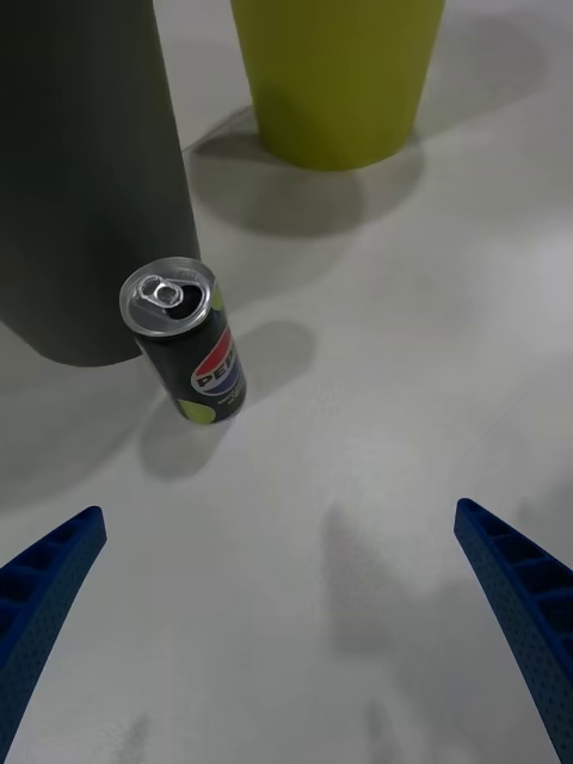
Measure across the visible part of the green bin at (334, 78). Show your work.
Actual size: about 15.2 cm
Edges: (250, 85), (423, 85)
Size in pixels = 423 - 250 = 173 px
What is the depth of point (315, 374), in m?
0.332
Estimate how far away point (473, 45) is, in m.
0.533
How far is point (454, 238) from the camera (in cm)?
38.7
